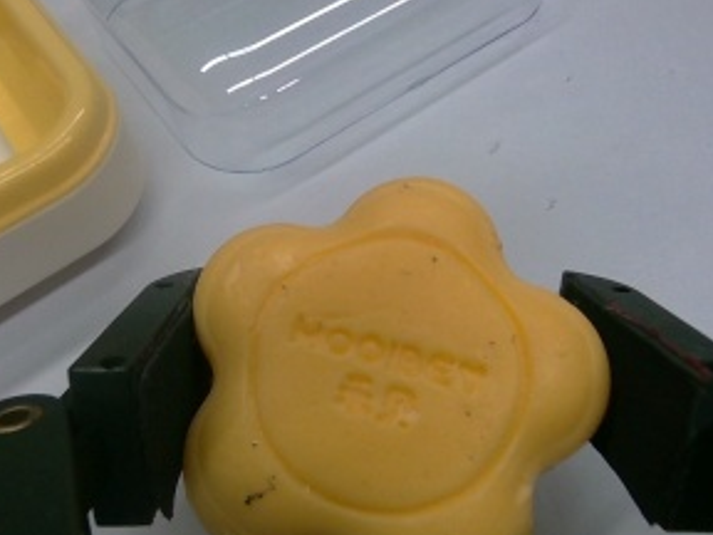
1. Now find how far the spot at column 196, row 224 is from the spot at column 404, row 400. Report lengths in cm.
About 8.7 centimetres.
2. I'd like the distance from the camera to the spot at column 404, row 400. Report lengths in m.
Its depth is about 0.067 metres.
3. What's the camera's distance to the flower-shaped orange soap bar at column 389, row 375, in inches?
It's roughly 2.7 inches from the lens.
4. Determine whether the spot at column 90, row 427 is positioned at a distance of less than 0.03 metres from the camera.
nope
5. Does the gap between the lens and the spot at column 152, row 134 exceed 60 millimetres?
yep
